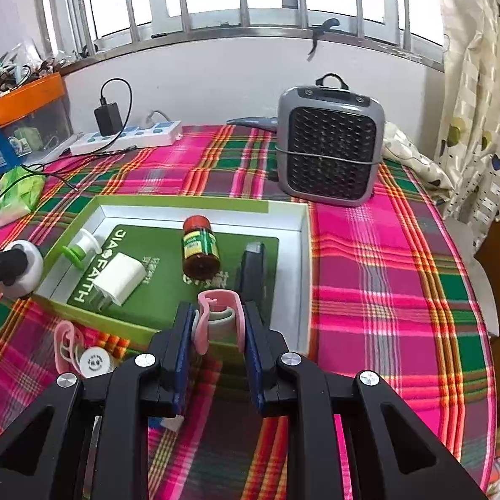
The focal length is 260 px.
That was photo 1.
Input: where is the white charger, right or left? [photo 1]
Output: Left.
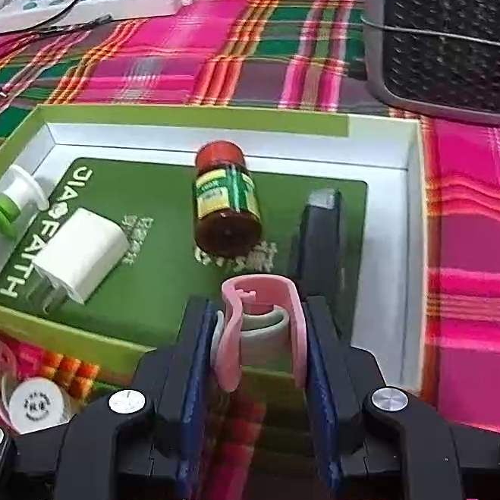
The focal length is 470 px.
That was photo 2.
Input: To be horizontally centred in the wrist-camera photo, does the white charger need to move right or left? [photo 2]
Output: Right.
